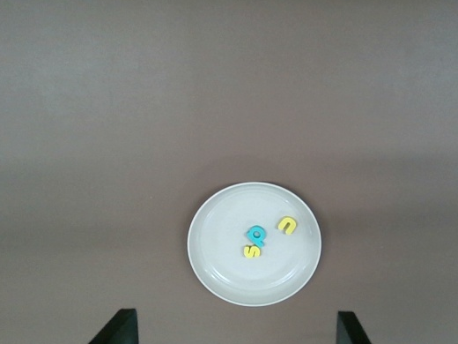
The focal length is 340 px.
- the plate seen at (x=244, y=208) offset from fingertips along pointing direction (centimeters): 35.2
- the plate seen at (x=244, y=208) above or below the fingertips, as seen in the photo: above
